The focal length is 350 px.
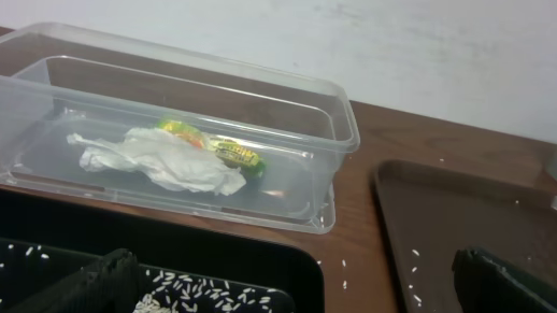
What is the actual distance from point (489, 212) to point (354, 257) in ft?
0.69

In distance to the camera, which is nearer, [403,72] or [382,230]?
[382,230]

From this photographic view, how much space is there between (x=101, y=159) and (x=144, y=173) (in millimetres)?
37

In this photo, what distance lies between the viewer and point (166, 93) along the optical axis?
392mm

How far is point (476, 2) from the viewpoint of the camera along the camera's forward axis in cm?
50.8

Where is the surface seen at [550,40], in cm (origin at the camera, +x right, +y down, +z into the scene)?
(44.0, -18.8, 53.3)

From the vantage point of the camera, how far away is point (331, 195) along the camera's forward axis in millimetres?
379

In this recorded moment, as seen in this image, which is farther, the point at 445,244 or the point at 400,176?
the point at 400,176

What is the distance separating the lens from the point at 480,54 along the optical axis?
0.55 meters

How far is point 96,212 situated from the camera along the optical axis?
25.4 centimetres

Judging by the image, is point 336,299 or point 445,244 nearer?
point 336,299

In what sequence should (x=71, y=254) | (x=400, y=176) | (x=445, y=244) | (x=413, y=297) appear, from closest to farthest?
(x=71, y=254)
(x=413, y=297)
(x=445, y=244)
(x=400, y=176)

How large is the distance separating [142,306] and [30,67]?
0.25 metres

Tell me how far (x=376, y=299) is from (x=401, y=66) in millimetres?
408

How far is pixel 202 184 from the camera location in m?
0.32

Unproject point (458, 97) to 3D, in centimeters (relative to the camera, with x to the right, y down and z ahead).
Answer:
(31.7, -10.4, 59.4)

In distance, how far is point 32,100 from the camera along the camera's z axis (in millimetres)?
278

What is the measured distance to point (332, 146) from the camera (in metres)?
0.29

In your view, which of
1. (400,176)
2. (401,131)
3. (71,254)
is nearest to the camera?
(71,254)

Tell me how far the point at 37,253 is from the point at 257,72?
0.25 meters

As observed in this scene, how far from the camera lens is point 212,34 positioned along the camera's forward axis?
553 millimetres

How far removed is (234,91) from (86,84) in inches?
6.35

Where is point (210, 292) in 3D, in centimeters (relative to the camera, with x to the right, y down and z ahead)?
(-5.0, 10.0, 26.3)
